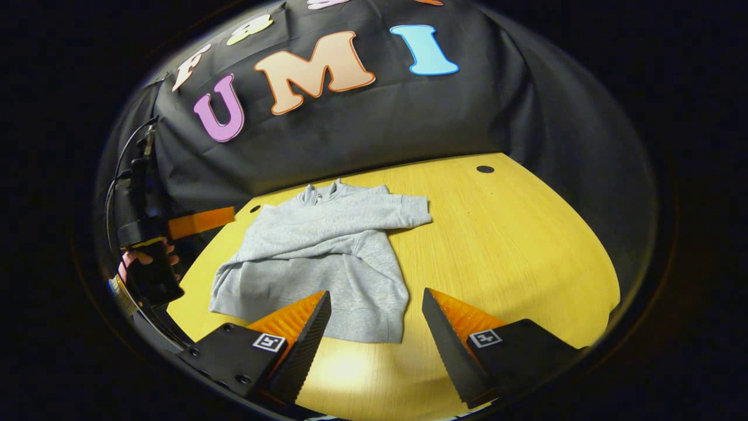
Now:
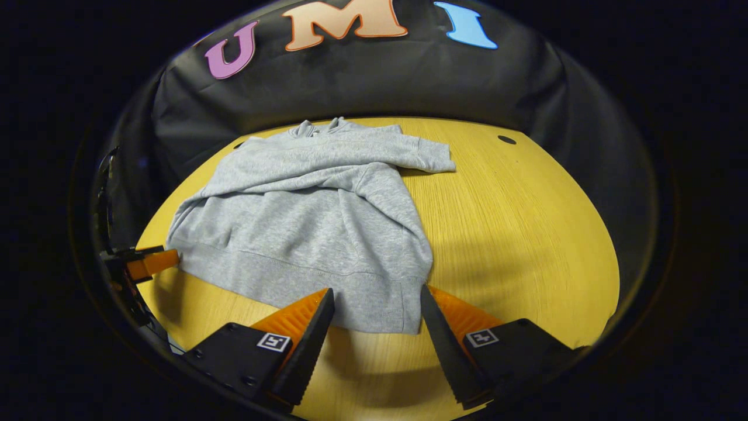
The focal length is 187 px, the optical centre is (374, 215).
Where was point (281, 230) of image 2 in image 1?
[307, 286]
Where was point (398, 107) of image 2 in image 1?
[385, 160]
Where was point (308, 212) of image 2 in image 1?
[324, 273]
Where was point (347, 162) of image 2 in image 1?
[345, 233]
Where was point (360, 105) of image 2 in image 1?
[352, 163]
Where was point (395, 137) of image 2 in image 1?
[382, 198]
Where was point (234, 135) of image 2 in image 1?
[247, 197]
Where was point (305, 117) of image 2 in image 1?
[308, 180]
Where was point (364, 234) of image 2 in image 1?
[361, 285]
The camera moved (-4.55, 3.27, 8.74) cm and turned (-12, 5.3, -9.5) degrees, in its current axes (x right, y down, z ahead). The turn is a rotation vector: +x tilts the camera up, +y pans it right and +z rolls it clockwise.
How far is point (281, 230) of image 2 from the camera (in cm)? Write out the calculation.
In image 1: (307, 286)
Lens distortion: too large to triangulate
Depth by eye: about 18.9 cm
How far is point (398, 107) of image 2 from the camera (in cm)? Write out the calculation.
In image 1: (385, 160)
Lens distortion: too large to triangulate
Depth by eye: about 47.4 cm
